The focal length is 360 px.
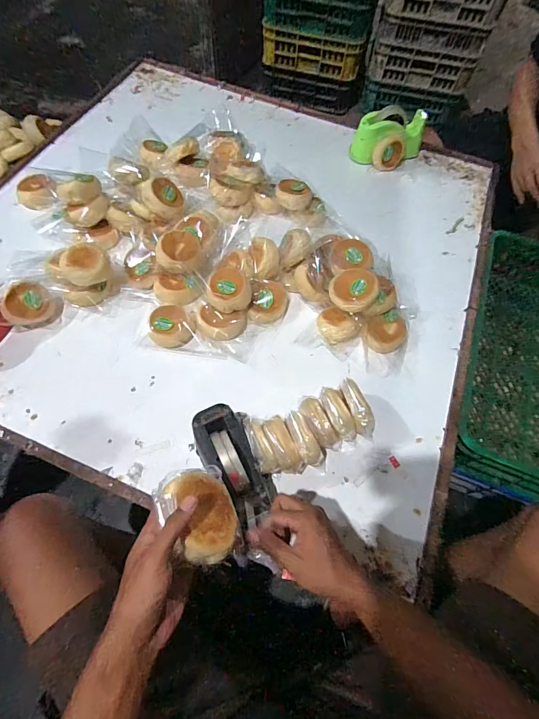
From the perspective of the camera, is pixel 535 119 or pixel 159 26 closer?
pixel 535 119

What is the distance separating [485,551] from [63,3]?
2043 millimetres

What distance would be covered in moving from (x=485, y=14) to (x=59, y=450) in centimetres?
182.3

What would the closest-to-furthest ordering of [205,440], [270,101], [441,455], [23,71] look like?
[205,440]
[441,455]
[270,101]
[23,71]

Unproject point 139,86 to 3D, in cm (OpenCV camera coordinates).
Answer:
(-39.4, -82.9, 108.2)

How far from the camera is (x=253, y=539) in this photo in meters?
0.429

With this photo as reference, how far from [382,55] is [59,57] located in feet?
4.075

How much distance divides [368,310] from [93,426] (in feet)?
1.866

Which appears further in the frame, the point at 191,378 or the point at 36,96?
the point at 36,96

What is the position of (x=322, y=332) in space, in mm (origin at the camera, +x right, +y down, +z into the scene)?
(107, -55, 725)

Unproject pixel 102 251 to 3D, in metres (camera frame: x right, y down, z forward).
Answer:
(-0.337, -0.218, 0.719)

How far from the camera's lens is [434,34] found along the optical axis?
1292 mm

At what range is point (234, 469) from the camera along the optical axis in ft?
1.687

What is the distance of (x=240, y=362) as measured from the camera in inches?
27.69

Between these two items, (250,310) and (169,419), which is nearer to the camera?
(169,419)

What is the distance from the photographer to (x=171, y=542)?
0.333 m

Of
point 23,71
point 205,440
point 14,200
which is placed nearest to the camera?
point 205,440

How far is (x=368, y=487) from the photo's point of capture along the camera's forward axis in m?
0.611

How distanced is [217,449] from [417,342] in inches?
18.52

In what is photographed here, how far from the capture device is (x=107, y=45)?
1410 mm

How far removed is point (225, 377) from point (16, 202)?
666 millimetres

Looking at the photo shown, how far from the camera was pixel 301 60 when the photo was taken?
1.407 metres

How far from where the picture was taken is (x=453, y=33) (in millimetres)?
1271
